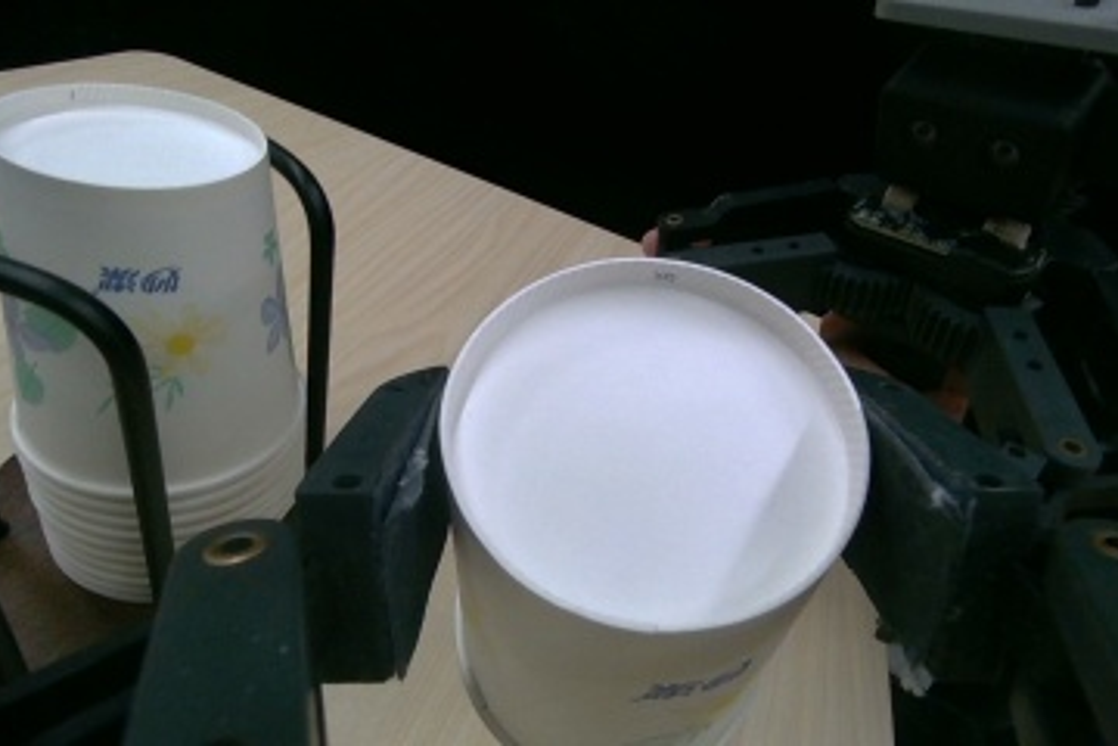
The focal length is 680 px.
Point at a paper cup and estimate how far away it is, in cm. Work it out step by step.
Pixel: (656, 439)
Edges: (454, 501), (861, 501)
Size in pixels = 861 - 454 = 407 px
True size ≈ 4.7 cm
Distance from the camera = focal length * true size / size in pixels = 680 * 4.7 / 407 = 7.9 cm
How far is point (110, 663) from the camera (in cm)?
6.3
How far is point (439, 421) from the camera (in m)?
0.088
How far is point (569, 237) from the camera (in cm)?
48.5
